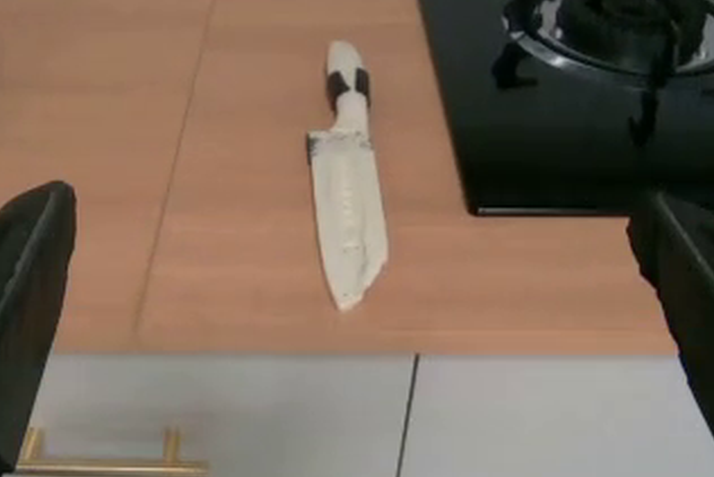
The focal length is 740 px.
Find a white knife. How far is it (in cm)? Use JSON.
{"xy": [340, 148], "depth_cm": 49.0}
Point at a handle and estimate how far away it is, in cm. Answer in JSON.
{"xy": [73, 469], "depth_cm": 48.2}
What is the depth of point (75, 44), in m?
0.62
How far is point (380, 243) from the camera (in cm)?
42.8
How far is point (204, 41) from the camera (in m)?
0.63
